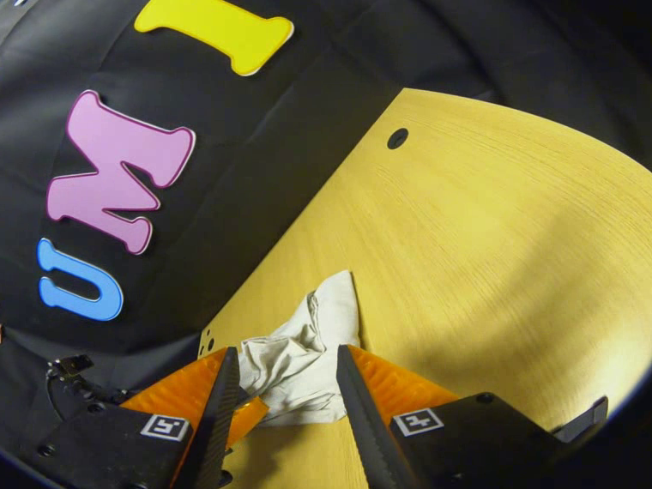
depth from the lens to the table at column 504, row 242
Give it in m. 0.250 m.
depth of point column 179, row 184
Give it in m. 0.492 m.
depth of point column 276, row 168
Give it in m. 0.571 m.
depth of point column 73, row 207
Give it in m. 0.403 m.
